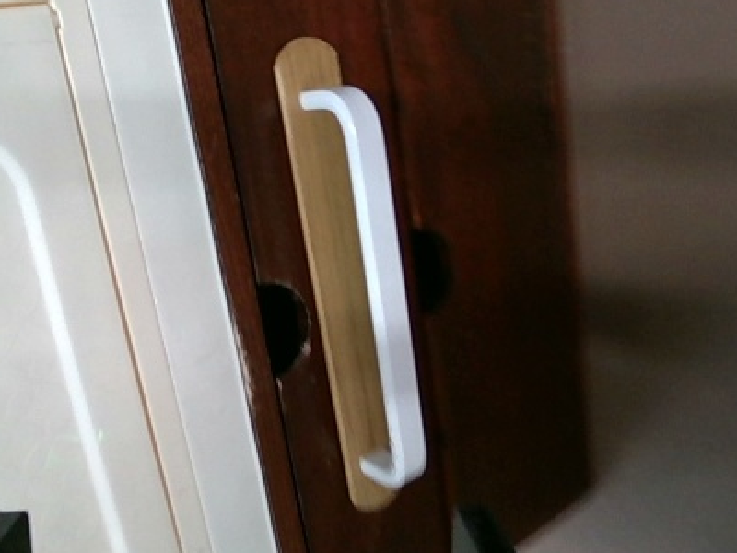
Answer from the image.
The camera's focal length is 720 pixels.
depth reading for the handle seen at (382, 288) = 28 centimeters.
gripper lateral delta to the handle seen at (382, 288) = Right 5 centimeters.
Own-frame vertical end effector shift toward the handle seen at (382, 288) = Up.
